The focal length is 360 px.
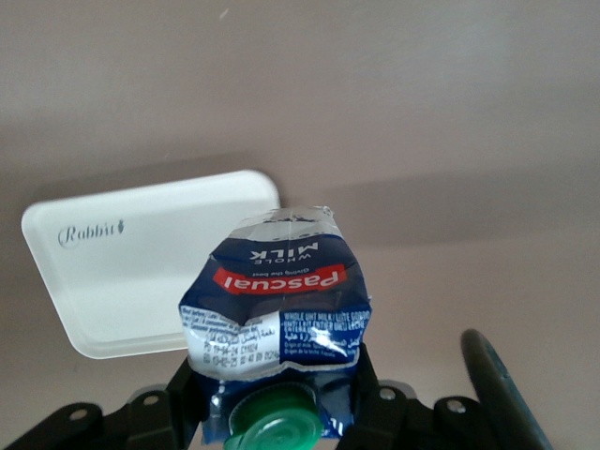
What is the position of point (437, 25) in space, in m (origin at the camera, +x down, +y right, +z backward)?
(-0.202, 0.136, -0.361)

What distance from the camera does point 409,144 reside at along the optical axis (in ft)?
1.315

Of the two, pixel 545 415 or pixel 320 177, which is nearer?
pixel 320 177

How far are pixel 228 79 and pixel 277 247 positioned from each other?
10.11 inches

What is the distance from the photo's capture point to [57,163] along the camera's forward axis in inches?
16.20

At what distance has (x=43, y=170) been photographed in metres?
0.414

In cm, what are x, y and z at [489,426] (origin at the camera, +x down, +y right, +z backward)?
(5.3, 5.0, -9.5)

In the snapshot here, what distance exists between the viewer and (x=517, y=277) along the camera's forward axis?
17.85 inches

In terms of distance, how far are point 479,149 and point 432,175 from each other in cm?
5.7

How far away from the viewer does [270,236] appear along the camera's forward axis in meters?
0.216

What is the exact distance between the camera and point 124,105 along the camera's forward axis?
390mm

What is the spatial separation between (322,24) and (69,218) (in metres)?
0.360

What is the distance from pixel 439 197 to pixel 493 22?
0.605 ft

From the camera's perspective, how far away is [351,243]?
44.0 cm

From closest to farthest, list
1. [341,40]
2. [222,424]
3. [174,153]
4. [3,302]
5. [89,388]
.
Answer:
[222,424] < [341,40] < [174,153] < [3,302] < [89,388]

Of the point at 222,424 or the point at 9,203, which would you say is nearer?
the point at 222,424

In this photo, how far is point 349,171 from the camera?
0.412 meters

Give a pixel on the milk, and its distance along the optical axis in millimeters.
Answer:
(277, 314), 125 millimeters
